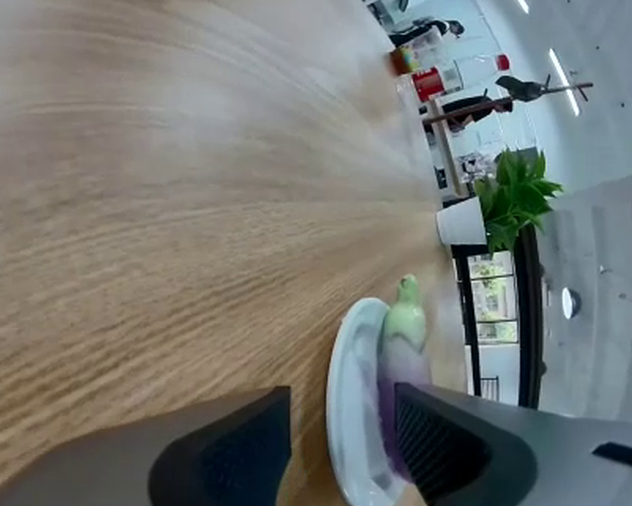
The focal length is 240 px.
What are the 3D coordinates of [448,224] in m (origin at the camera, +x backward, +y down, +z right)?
(-0.452, -0.064, 0.274)

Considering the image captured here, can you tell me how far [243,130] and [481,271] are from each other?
23.542ft

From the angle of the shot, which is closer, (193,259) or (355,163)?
(193,259)

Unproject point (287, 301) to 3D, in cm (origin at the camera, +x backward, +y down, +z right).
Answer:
(-11.3, 2.3, -1.4)

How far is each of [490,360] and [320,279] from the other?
27.199 ft

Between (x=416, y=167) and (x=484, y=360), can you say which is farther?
(x=484, y=360)

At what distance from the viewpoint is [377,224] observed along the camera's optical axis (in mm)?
216

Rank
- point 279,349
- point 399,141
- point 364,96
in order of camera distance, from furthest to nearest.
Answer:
point 399,141, point 364,96, point 279,349

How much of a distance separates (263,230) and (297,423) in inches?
3.70

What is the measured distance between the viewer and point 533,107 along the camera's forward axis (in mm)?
3197

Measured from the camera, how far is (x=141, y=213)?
7.0cm

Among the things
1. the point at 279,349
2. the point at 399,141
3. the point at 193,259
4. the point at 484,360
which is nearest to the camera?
the point at 193,259

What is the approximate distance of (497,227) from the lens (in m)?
0.380

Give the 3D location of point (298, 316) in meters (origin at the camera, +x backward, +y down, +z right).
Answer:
(-0.117, 0.032, -0.009)

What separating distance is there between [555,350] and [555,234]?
3146 millimetres

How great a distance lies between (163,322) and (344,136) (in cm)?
18.6

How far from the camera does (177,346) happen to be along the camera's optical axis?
0.071m

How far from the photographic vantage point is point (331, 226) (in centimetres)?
15.5

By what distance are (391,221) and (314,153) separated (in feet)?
0.422

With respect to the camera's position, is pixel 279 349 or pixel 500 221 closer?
pixel 279 349

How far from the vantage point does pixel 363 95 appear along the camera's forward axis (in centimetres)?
25.0

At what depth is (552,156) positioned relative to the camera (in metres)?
3.195

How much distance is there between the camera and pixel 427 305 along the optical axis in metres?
0.315
